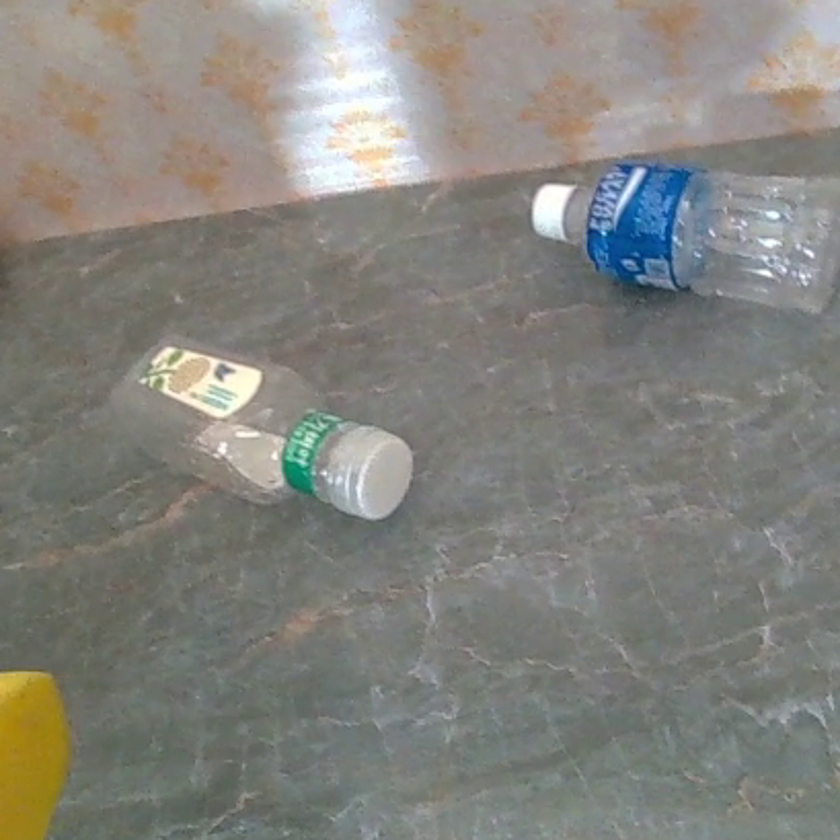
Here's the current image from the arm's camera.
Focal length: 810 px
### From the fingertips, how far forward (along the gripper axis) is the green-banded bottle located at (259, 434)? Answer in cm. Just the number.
26.2

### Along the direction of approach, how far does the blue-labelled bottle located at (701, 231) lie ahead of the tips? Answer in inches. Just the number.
12.4

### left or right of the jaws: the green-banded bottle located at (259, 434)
left

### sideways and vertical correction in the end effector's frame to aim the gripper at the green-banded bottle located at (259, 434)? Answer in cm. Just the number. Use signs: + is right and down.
(-9.5, 10.2)

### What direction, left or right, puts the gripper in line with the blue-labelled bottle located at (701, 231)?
right

